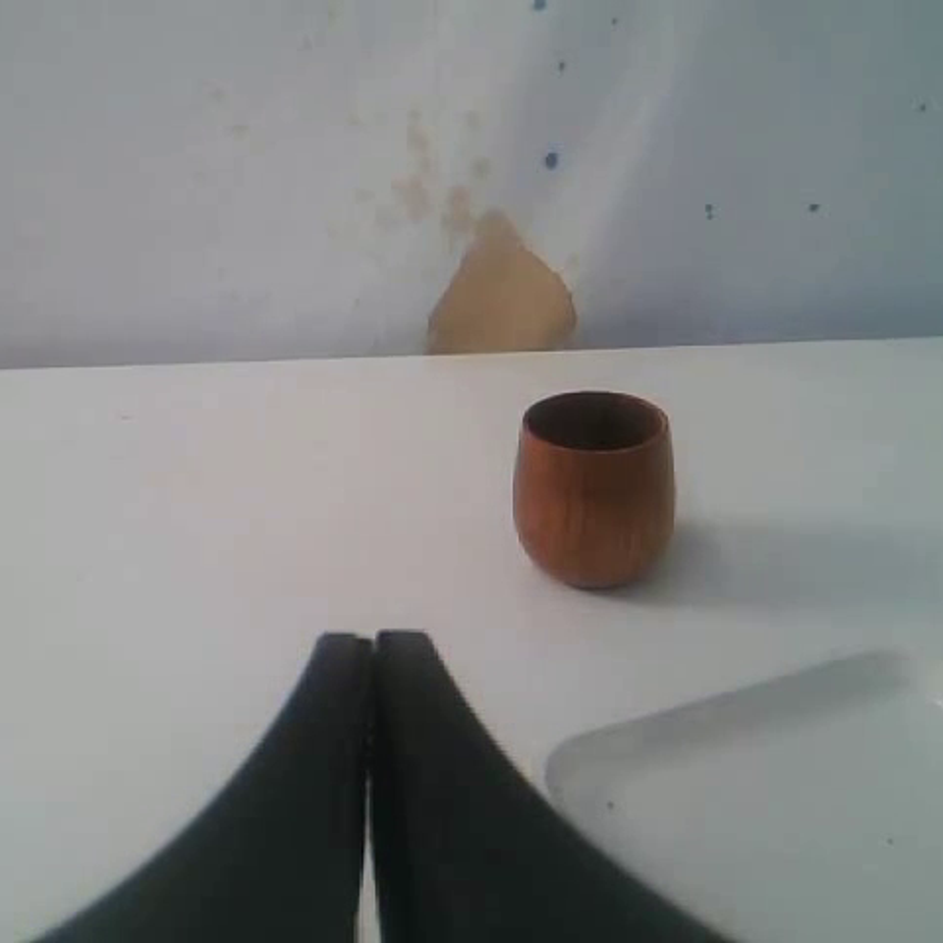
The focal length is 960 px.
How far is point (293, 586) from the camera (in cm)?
47.7
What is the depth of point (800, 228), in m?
0.707
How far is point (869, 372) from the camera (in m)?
0.657
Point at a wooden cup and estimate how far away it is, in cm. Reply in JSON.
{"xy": [592, 480], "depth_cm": 41.7}
